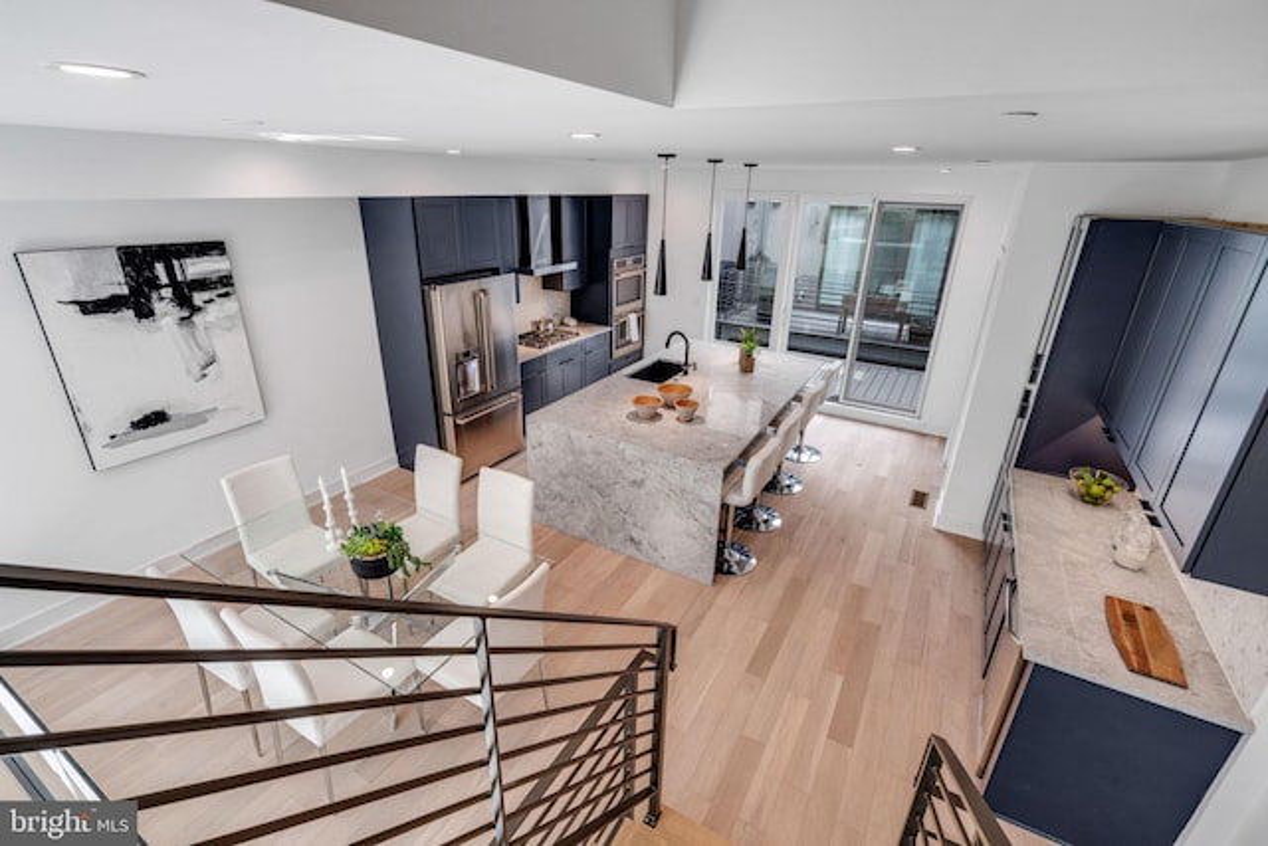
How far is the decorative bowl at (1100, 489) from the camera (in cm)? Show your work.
Endpoints: (1069, 474), (1124, 488)
Real size ≈ 34.0 cm
Size in pixels = sqrt((1124 - 1069)^2 + (488 - 474)^2) = 57 px
Focal length ≈ 580 px
Distance = focal length * real size / size in pixels = 580 * 34.0 / 57 = 346.0 cm
